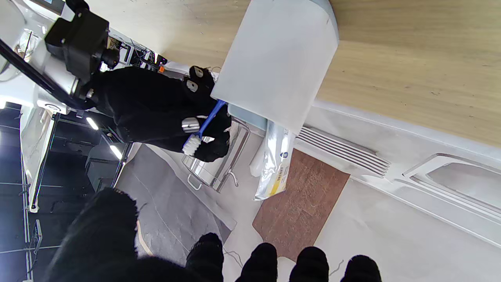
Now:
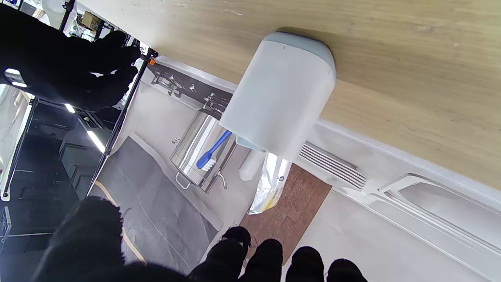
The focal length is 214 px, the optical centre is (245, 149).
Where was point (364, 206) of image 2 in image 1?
[388, 194]
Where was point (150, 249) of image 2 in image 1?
[165, 253]
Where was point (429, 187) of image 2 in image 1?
[464, 167]
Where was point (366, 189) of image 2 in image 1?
[388, 175]
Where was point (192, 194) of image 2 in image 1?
[204, 194]
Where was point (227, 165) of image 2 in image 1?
[238, 162]
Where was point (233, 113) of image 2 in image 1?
[225, 81]
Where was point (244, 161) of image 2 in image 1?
[254, 157]
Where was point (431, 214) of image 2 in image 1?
[469, 198]
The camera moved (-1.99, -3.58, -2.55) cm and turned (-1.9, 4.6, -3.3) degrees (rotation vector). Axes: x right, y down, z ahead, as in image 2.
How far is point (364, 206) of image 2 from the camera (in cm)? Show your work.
Match in image 1: (388, 194)
Lens distortion: small
Corrected for the turn = (388, 194) rotated by (1.9, -4.6, 3.3) degrees = (361, 192)
Shift in y = 192 − 206 = -14 px
Pixels from centre = 192 − 149 = 43 px
Depth = (focal length × move down − pixels from centre × move ahead) / shift = (214 × (-3.58) − 43 × (-2.55)) / (-14) = (-766.12 − (-109.65)) / (-14) = -656.47 / (-14) = 46.9 cm
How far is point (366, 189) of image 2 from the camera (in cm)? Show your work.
Match in image 1: (388, 175)
Lens distortion: small
Corrected for the turn = (388, 175) rotated by (1.9, -4.6, 3.3) degrees = (362, 174)
Shift in y = 174 − 189 = -15 px
Pixels from centre = 174 − 149 = 25 px
Depth = (focal length × move down − pixels from centre × move ahead) / shift = (214 × (-3.58) − 25 × (-2.55)) / (-15) = (-766.12 − (-63.75)) / (-15) = -702.37 / (-15) = 46.8 cm
